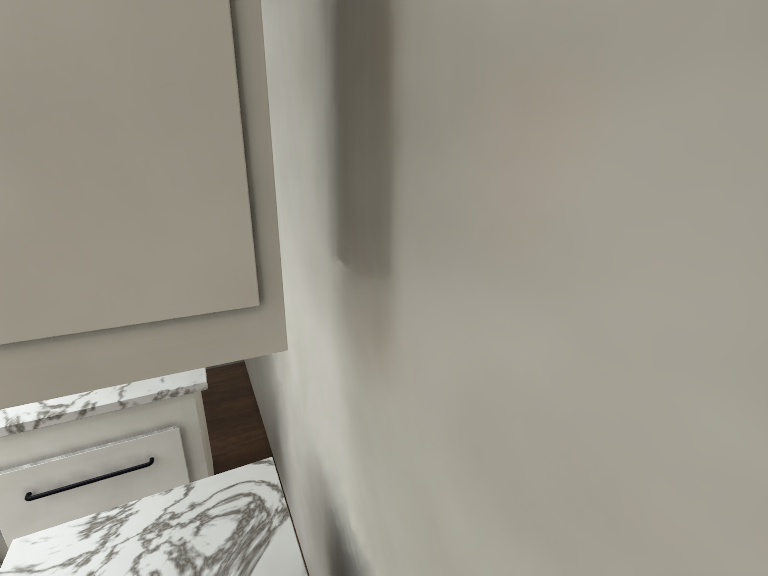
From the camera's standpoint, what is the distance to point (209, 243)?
1.287 feet

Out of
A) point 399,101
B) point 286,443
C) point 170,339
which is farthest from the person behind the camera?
point 286,443

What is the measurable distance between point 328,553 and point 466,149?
4.350 ft

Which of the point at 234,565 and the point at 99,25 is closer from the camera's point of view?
the point at 99,25

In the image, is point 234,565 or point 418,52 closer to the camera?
point 418,52

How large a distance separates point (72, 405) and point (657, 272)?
1.69 m

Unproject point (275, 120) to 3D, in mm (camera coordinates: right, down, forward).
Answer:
(-304, -470, 1058)

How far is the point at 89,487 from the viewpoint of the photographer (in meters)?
1.37

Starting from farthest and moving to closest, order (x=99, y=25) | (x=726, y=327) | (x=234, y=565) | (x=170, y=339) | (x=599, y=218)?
(x=234, y=565), (x=170, y=339), (x=99, y=25), (x=599, y=218), (x=726, y=327)

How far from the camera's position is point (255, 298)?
1.415ft

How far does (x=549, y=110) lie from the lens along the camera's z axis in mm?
279

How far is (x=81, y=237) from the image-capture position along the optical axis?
0.34 m

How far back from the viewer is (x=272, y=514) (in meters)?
0.93

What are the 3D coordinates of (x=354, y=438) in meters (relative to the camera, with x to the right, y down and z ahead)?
(-0.063, 0.322, 0.806)

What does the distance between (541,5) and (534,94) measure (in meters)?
0.06

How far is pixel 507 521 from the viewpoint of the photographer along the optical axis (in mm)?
387

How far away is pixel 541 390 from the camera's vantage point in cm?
32.3

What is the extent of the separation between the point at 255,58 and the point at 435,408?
44.2 cm

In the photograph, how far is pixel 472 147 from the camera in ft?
1.18

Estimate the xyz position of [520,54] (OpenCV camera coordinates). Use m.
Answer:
(0.107, -0.183, 0.295)

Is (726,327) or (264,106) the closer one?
(726,327)

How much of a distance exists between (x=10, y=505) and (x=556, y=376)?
1.82m

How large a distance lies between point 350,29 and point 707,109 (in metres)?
0.51
